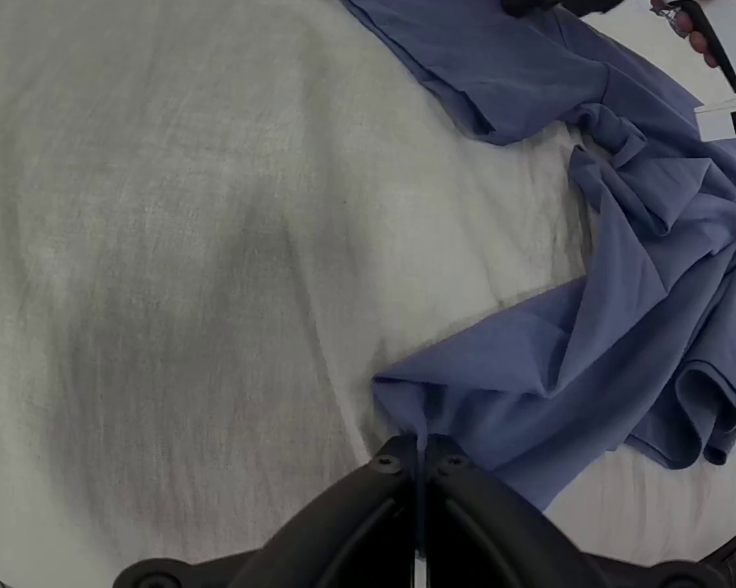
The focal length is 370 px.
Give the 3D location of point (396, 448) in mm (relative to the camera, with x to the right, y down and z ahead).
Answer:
(7, 45, 102)

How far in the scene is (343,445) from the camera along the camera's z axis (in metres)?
0.132

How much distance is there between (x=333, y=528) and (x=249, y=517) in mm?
70

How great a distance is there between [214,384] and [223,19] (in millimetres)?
188

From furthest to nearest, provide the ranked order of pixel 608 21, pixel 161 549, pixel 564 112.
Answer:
pixel 608 21 > pixel 564 112 > pixel 161 549

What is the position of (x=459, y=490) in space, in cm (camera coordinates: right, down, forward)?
(2.0, 4.6, 7.7)

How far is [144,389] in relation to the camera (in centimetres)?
11.8

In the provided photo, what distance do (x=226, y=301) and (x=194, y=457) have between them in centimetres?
5.9

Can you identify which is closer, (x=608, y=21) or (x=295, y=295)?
(x=295, y=295)

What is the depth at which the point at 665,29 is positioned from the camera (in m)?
0.522

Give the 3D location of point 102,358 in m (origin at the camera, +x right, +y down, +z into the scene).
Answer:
(-0.099, 0.024, 0.115)

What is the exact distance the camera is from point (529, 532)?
0.193ft

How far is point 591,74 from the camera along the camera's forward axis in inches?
8.43

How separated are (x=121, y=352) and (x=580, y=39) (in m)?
0.383

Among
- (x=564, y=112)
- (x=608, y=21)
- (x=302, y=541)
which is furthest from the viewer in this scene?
(x=608, y=21)

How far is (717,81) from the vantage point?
1.603 feet

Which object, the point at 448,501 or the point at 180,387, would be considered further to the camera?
the point at 180,387

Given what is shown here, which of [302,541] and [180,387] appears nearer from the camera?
[302,541]

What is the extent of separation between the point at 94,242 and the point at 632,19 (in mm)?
774

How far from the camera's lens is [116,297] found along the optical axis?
0.123 m

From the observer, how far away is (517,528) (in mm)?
60

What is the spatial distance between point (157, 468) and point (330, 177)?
0.137 meters

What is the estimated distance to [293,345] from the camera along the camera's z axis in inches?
5.43
